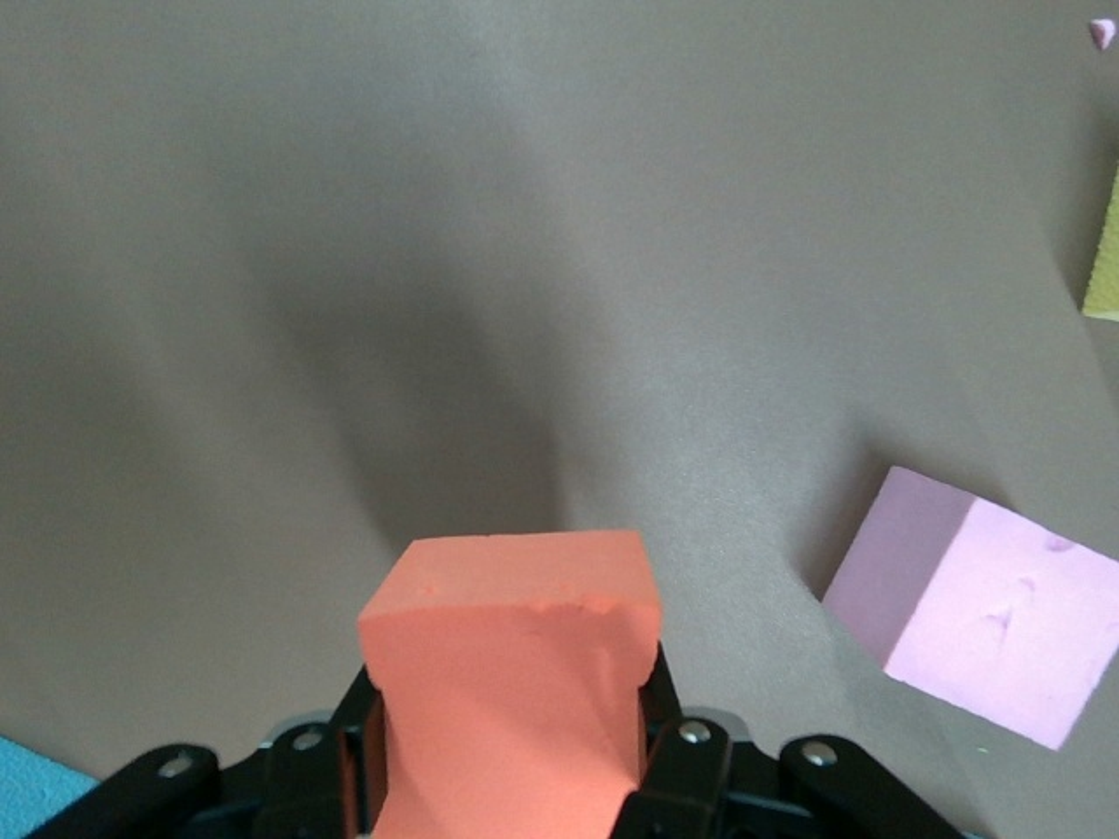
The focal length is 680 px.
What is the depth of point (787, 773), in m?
0.105
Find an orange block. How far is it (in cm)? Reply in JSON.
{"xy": [511, 645], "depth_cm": 13.4}
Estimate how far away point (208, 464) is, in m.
0.268
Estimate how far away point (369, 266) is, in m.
0.260
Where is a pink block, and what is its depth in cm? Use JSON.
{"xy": [985, 610], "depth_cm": 20.7}
